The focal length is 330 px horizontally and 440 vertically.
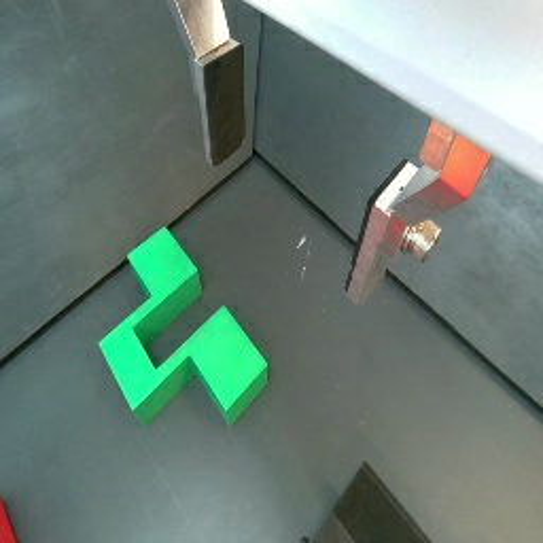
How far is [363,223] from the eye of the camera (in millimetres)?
120

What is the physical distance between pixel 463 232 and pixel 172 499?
1.028ft

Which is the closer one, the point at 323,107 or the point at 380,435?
the point at 380,435

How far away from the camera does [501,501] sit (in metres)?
0.258

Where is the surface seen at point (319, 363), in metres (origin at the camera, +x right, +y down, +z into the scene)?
(0.051, 0.063, 0.311)

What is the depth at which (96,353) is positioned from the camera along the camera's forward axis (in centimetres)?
31.5

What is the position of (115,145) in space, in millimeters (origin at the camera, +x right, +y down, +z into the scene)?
(-156, -101, 345)

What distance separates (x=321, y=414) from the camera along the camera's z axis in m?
0.289

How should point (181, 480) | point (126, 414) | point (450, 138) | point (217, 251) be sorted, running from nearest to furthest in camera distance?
point (450, 138)
point (181, 480)
point (126, 414)
point (217, 251)

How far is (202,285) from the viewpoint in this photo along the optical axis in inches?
13.81

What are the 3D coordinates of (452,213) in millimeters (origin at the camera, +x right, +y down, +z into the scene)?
(182, -44, 319)

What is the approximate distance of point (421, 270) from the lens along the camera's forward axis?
0.337 metres

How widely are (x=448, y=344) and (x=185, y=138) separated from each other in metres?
0.325

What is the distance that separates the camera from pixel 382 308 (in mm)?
338

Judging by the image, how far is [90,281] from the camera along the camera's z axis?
33.9 cm

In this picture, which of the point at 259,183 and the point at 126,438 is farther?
the point at 259,183

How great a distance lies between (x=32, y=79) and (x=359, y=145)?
32.7 cm

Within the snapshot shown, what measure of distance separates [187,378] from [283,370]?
8.7cm

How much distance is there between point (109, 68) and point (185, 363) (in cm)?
24.0

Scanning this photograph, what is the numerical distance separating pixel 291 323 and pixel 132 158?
214 millimetres

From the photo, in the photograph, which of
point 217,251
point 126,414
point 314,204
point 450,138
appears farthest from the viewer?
point 314,204

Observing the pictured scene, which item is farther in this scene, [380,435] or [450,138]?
[380,435]

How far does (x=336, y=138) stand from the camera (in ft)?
1.250
